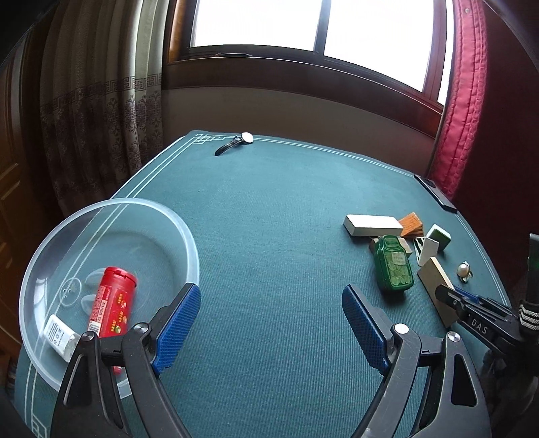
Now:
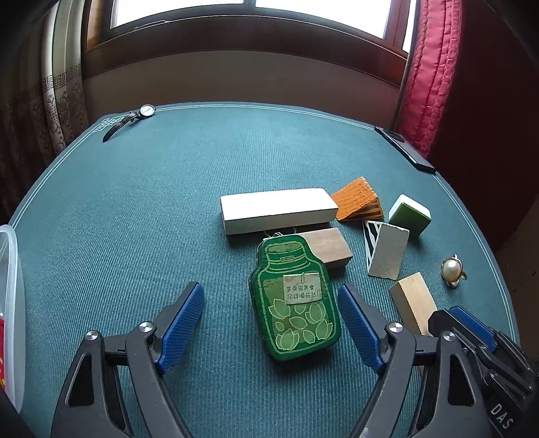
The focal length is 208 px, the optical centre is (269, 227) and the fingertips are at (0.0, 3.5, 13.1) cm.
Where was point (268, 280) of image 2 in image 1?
[387, 253]
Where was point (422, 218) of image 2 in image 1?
[446, 238]
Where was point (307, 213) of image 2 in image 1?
[390, 229]
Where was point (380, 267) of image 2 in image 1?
[424, 261]
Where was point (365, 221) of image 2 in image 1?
[415, 238]
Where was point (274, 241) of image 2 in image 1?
[386, 236]
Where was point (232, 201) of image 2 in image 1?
[353, 217]
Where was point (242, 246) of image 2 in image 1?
[359, 243]
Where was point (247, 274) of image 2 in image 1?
[365, 256]
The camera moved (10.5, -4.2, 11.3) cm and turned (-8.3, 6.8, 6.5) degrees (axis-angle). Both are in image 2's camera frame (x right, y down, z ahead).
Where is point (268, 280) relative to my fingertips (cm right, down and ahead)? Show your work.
In image 1: (387, 253)
Lens distortion: too large to triangulate
Depth by eye: about 10.1 cm
Right of the camera = (x - centre x) * depth / focal length = (268 - 269) * 10.1 / 208 = 0.0 cm
Down from the camera = (y - centre y) * depth / focal length = (280 - 227) * 10.1 / 208 = 2.6 cm
From the fingertips = (right, down, depth) - fingertips = (0.0, 2.6, 10.1) - (0.0, 3.5, 13.1) = (0.0, -0.9, -3.0) cm
Between the fingers? maybe
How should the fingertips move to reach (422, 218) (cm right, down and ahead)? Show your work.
In image 1: (446, 238)
Lens distortion: noticeable, but triangulation still works here
With the camera's turn undone = (446, 238) rotated by (8.3, -6.8, -6.5) degrees = (407, 191)
Shift in y = 191 - 218 = -27 px
Pixels from centre = 191 - 227 = -36 px
Depth = (focal length * move down - pixels from centre * move ahead) / shift = (208 * (-4.2) - (-36) * 11.3) / (-27) = (-873.6 - (-406.8)) / (-27) = -466.8 / (-27) = 17.3 cm
Right of the camera: about 15.9 cm
Down from the camera: about -1.0 cm
From the fingertips = (right, down, depth) - fingertips = (15.9, -1.0, 17.3) - (0.0, 3.5, 13.1) = (15.9, -4.5, 4.2) cm
Between the fingers? no
